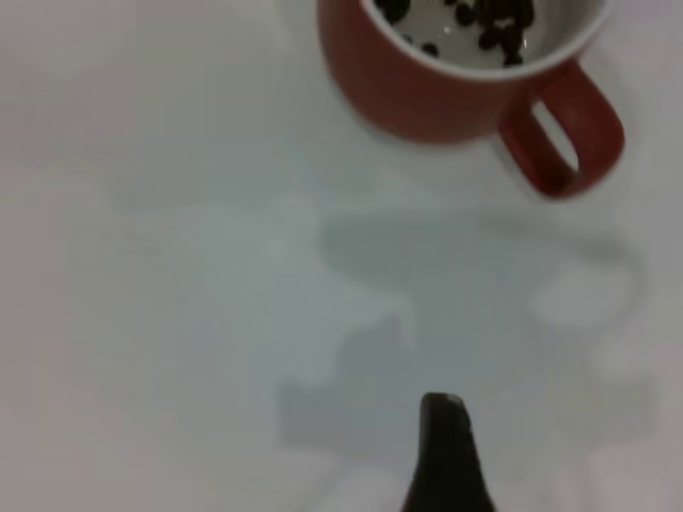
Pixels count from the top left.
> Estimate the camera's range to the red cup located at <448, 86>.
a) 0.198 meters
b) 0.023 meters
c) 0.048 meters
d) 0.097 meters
a) 0.198 meters
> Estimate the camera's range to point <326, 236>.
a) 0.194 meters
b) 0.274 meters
b) 0.274 meters
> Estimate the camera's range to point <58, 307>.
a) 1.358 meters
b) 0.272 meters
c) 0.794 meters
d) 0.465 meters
b) 0.272 meters
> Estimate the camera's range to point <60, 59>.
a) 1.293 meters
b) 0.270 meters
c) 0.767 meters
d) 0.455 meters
b) 0.270 meters
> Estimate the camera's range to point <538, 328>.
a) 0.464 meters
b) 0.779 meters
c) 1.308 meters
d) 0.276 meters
d) 0.276 meters
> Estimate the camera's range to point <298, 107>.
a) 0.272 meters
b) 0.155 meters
a) 0.272 meters
